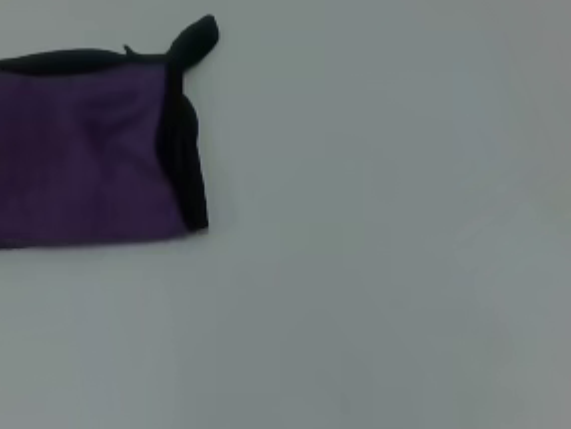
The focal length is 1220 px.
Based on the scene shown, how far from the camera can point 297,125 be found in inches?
23.43

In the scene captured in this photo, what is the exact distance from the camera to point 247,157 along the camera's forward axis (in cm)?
58.3

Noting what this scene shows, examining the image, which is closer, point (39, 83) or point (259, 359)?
point (259, 359)

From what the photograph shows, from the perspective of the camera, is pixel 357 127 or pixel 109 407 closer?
pixel 109 407

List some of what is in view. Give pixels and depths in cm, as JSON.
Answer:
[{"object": "rag", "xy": [83, 151], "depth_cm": 57.1}]

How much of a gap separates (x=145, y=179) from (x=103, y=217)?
0.090 feet

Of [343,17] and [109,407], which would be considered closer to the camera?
[109,407]

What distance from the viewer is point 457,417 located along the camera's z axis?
50.9 cm

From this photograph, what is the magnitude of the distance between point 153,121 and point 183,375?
13.3cm

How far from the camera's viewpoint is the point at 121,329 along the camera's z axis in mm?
525

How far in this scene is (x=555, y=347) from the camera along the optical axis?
531 mm

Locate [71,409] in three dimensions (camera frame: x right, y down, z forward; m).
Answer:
(-0.089, 0.082, 0.502)

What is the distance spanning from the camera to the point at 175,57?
0.612 metres

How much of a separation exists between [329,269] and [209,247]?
5.5 cm

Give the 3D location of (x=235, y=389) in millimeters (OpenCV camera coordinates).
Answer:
(-21, 74, 511)

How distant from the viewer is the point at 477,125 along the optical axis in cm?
59.9

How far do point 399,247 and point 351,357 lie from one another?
0.203 feet

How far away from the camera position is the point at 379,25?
25.02 inches
